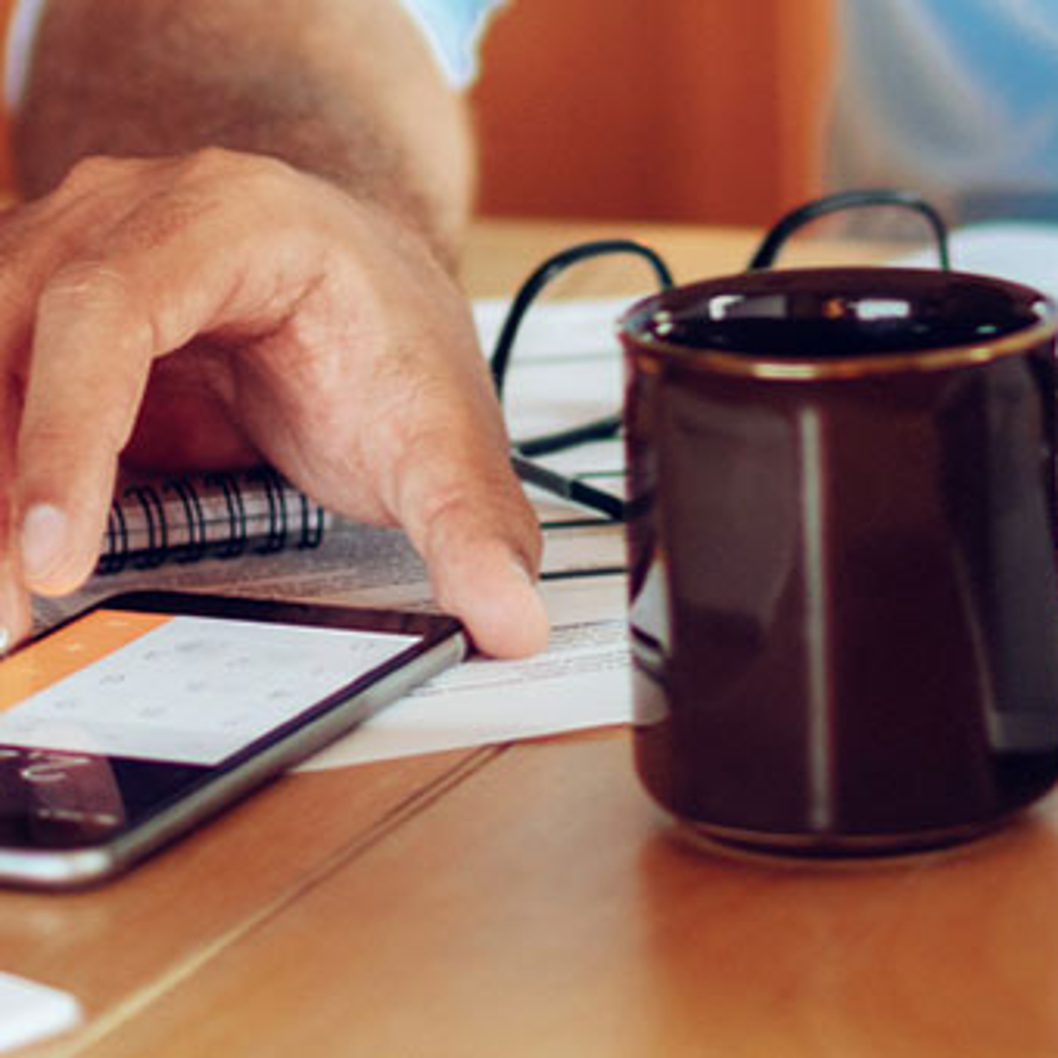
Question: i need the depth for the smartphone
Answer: 812 millimetres

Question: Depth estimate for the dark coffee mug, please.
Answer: 724 millimetres

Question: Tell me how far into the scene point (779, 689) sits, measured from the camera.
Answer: 734 millimetres

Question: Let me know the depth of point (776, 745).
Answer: 741 millimetres

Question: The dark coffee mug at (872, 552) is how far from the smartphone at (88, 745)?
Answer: 153 millimetres

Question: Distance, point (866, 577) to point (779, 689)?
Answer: 23 millimetres

